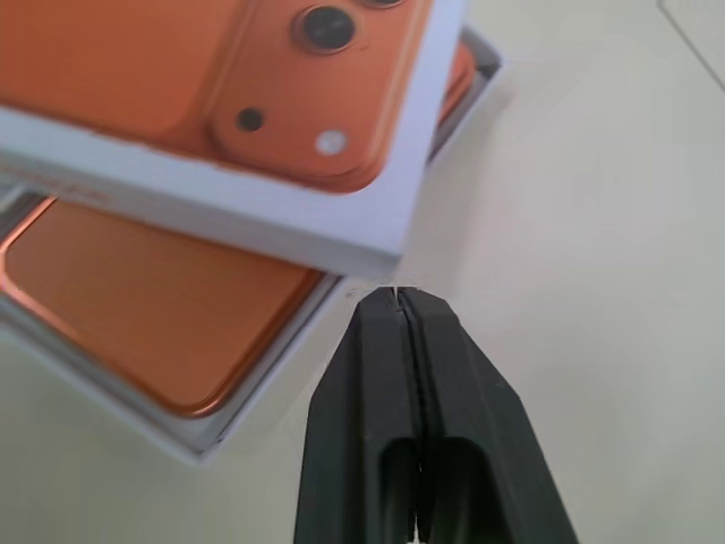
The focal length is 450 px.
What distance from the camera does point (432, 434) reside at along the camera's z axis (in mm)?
59

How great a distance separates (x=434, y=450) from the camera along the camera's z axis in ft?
0.192

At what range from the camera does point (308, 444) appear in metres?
0.061

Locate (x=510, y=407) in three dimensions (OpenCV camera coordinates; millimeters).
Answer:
(22, 19, 64)

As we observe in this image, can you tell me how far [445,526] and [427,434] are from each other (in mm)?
15

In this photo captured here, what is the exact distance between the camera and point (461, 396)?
0.204ft

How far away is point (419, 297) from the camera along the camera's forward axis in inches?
3.39

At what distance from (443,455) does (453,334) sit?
0.021 meters

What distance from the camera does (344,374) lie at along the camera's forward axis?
68 millimetres

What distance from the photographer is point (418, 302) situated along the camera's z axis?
8.4 centimetres

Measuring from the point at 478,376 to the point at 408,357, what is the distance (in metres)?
0.011

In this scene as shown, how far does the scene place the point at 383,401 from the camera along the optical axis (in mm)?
62

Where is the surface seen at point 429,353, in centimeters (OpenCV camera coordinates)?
(1.1, 1.2, 6.8)
